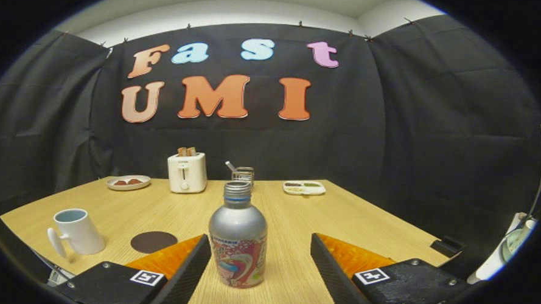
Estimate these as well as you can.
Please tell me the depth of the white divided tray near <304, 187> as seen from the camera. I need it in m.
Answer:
0.714 metres from the camera.
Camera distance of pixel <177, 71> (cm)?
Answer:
It's 94.9 centimetres away.
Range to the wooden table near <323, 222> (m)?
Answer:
The wooden table near <323, 222> sits about 0.396 metres away.
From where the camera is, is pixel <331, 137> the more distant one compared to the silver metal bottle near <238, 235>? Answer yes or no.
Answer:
Yes.
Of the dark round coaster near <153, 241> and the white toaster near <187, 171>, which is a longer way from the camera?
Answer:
The white toaster is further away.
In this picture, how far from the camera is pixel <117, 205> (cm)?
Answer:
I'd estimate 42.3 centimetres.
